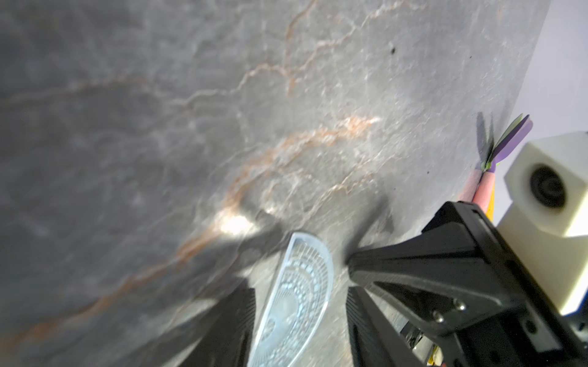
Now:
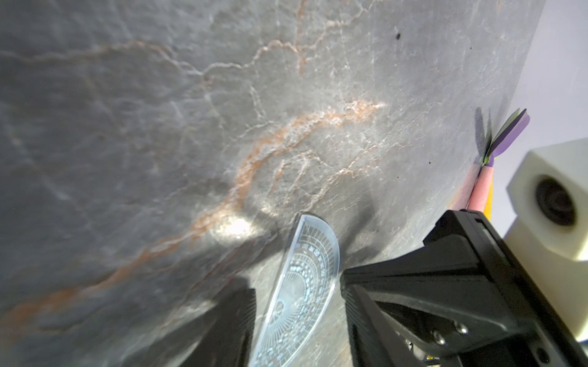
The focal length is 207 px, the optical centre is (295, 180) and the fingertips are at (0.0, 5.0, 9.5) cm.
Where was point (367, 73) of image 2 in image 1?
[360, 89]
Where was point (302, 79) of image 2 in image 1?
[291, 100]
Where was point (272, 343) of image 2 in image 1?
[264, 359]
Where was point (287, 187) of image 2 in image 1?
[277, 207]
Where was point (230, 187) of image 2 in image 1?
[218, 211]
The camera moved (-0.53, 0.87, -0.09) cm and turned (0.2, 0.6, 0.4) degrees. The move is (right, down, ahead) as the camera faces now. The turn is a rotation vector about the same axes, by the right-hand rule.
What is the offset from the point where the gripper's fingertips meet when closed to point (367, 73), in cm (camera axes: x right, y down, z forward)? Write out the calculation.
In image 1: (360, 89)
Lens distortion: small
With the camera's turn undone = (360, 89) rotated by (-0.2, -0.6, -0.4) degrees = (357, 90)
Disparity in y = 90 - 73 = 17 px
Pixels from centre = 90 - 180 = -90 px
Depth = (focal length · move down - pixels from centre · move ahead) / disparity = (207 · 0.87 - (-90) · (-0.09)) / 17 = (180.09 - 8.1) / 17 = 171.99 / 17 = 10.1 cm
Right of the camera ≈ 3.5 cm
Down from the camera ≈ -4.9 cm
From the fingertips = (right, down, depth) - fingertips = (3.5, -4.9, 10.1) - (0.0, 5.0, 9.5) = (3.5, -9.9, 0.6) cm
Between the fingers? no
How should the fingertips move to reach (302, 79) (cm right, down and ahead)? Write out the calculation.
In image 1: (291, 100)
Lens distortion: small
With the camera's turn undone = (291, 100) rotated by (-0.2, -0.6, -0.4) degrees = (288, 101)
Disparity in y = 101 - 79 = 22 px
Pixels from centre = 101 - 180 = -79 px
Depth = (focal length · move down - pixels from centre · move ahead) / disparity = (207 · 0.87 - (-79) · (-0.09)) / 22 = (180.09 - 7.11) / 22 = 172.98 / 22 = 7.9 cm
Right of the camera ≈ 0.2 cm
Down from the camera ≈ -3.6 cm
From the fingertips = (right, down, depth) - fingertips = (0.2, -3.6, 7.9) - (0.0, 5.0, 9.5) = (0.2, -8.6, -1.6) cm
Between the fingers? no
